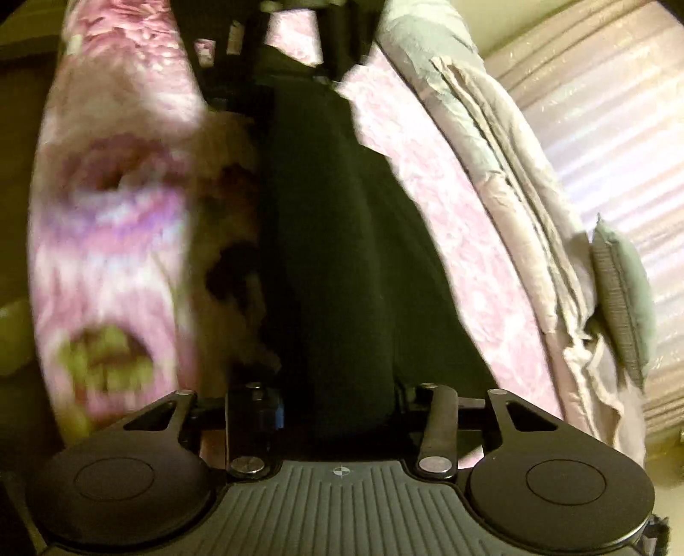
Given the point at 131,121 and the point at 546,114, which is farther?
the point at 546,114

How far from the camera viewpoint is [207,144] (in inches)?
8.17

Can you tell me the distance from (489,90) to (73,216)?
0.783 meters

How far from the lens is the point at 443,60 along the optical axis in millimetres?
605

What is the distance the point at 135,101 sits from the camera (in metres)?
0.176

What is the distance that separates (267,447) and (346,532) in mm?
30

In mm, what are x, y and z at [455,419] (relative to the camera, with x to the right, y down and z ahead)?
(30, 32, 75)

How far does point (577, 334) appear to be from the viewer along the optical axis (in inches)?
20.22

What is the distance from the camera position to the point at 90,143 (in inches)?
5.83

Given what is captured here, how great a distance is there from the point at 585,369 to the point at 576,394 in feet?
0.174

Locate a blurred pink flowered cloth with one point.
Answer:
(111,240)

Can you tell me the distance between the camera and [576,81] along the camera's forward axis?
40.37 inches

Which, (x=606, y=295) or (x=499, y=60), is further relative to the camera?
(x=499, y=60)

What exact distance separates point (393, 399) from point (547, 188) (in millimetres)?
653

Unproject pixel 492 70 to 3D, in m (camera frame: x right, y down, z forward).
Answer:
(0.868, -1.266, 1.367)

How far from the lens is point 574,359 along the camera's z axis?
19.71 inches

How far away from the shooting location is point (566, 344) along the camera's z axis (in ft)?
1.699

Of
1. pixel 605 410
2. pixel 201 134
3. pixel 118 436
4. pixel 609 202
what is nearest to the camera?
pixel 118 436
